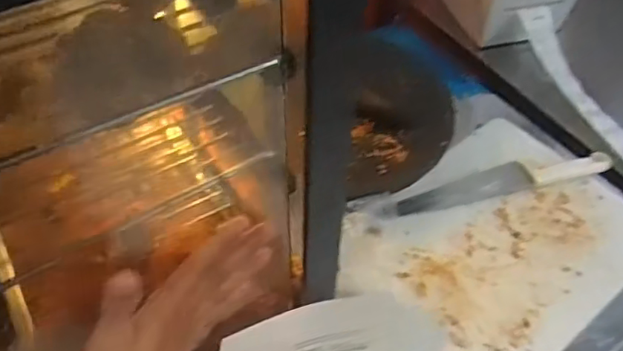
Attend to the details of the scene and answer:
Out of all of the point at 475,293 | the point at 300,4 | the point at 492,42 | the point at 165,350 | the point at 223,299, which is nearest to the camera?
the point at 165,350

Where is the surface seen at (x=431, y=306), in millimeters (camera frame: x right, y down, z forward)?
(147, 161, 724)

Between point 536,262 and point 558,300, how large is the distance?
0.193 ft

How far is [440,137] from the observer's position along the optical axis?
2.842ft

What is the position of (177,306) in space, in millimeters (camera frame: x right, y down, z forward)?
(-94, 92, 410)

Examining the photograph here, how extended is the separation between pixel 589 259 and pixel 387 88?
1.252 feet

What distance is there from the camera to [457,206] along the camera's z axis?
2.679ft

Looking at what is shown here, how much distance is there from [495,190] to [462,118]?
23.3 cm

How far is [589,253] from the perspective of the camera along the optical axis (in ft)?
2.62

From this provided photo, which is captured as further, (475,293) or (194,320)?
(475,293)

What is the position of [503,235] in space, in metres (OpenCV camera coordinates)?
(0.259, 0.081, 0.803)

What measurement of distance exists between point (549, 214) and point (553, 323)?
6.47 inches

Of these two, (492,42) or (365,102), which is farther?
(492,42)

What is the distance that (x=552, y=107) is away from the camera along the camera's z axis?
1.06 meters

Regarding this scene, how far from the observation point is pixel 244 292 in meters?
0.51

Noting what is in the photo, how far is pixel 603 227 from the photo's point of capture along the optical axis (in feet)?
2.69

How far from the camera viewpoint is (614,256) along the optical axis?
0.80m

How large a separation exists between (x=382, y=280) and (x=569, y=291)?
233 millimetres

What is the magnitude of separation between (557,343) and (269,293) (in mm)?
397

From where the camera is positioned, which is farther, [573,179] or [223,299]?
[573,179]

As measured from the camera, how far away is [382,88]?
3.107 ft

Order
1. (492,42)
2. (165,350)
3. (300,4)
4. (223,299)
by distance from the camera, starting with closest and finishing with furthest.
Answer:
(165,350) < (223,299) < (300,4) < (492,42)

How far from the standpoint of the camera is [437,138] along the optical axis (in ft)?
2.86
